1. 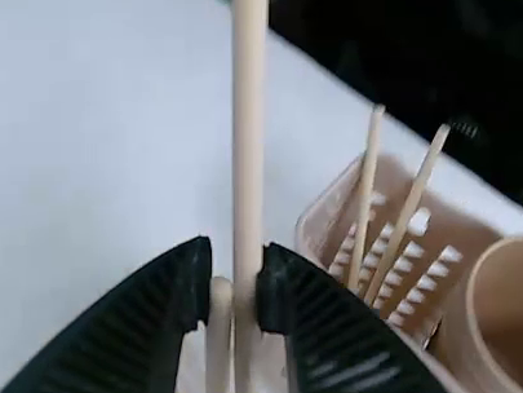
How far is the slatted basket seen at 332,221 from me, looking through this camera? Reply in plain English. The camera is 30.1 centimetres from the slatted basket seen at 332,221.
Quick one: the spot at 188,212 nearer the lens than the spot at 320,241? no
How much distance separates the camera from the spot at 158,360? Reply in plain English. That's 9.8 centimetres.
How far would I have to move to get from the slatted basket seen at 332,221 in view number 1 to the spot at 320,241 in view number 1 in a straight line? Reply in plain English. Just about 1.2 centimetres.
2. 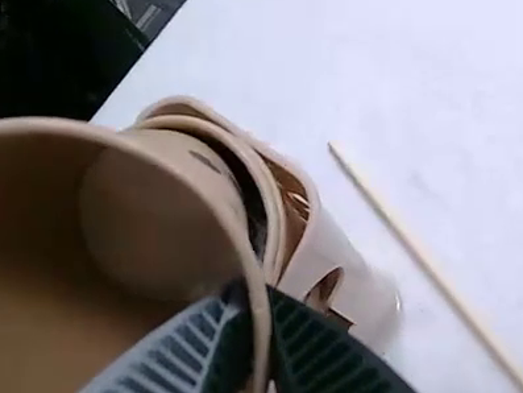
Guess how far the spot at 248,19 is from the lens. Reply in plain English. That's 33.0 centimetres.
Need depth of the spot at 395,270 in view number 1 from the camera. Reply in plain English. Somewhere near 31.5 centimetres.
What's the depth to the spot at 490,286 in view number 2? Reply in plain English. Close to 26.6 centimetres.
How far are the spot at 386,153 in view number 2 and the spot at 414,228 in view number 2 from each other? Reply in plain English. About 3.9 centimetres apart.
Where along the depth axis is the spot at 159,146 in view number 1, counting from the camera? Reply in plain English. About 48.2 centimetres.
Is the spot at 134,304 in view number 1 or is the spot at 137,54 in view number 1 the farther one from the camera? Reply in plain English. I think the spot at 137,54 in view number 1.
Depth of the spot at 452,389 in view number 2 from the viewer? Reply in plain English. The camera is 26.1 centimetres from the spot at 452,389 in view number 2.
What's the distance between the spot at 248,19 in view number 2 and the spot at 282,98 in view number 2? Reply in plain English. About 5.3 centimetres.
